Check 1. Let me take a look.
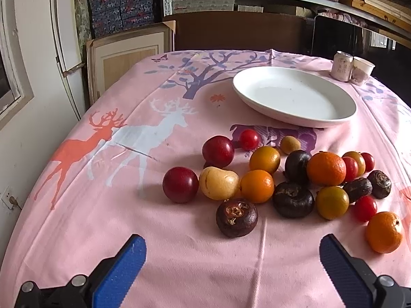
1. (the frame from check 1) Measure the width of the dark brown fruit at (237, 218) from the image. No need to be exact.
0.04 m
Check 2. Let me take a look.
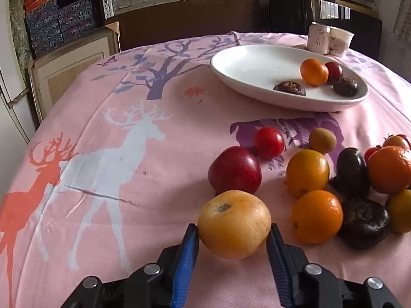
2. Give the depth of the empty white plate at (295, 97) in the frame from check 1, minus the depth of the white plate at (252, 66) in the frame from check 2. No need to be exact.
0.07 m
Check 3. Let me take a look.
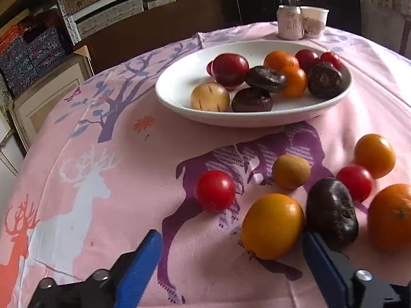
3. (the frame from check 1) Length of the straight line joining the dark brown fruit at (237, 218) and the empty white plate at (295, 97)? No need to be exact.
0.33 m
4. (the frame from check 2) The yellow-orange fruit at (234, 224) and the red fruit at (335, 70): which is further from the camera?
the red fruit
